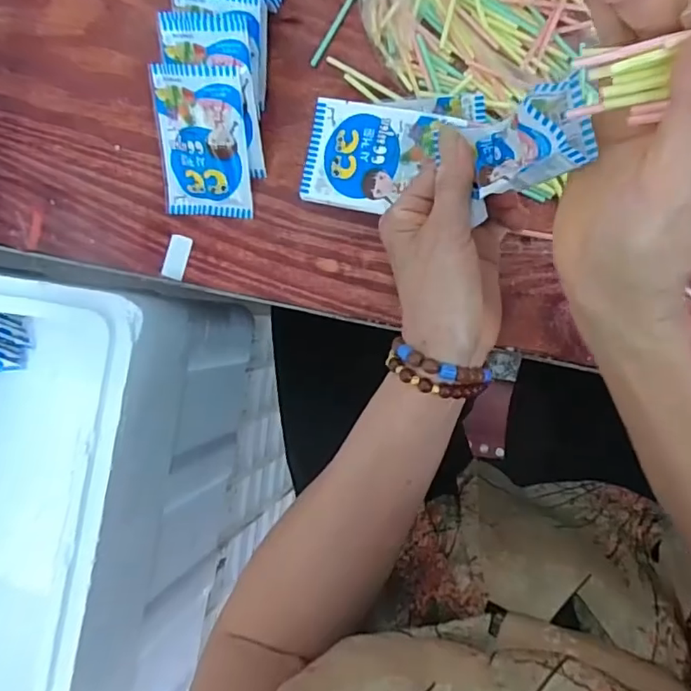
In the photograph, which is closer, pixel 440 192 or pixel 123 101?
pixel 440 192

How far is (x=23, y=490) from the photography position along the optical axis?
0.739 meters

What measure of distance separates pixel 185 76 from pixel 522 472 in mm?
460

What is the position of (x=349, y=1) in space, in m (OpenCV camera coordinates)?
(0.004, -0.255, 0.380)

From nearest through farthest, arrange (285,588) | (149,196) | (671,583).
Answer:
(285,588)
(671,583)
(149,196)

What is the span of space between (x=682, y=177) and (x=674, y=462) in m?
0.150

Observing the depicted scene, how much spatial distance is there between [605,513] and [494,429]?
6.37 inches

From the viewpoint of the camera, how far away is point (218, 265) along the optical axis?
0.420 meters

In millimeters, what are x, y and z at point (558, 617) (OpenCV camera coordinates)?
(132, 164, 344)

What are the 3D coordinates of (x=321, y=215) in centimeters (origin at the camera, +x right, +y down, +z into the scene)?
(-1.5, -9.6, 39.7)

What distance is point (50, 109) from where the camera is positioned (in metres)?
0.449

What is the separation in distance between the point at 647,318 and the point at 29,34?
505 millimetres

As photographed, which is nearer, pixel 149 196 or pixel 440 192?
pixel 440 192

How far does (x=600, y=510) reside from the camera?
0.419 metres

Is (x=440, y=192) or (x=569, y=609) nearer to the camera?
(x=440, y=192)

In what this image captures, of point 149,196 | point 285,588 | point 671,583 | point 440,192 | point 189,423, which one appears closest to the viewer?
point 440,192

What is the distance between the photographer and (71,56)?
1.428ft

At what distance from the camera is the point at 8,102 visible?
0.461 meters

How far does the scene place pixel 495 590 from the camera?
35.9cm

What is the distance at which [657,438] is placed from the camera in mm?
256

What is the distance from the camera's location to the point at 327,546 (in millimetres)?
320

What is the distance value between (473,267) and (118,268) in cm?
28.4

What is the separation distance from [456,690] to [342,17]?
412 mm
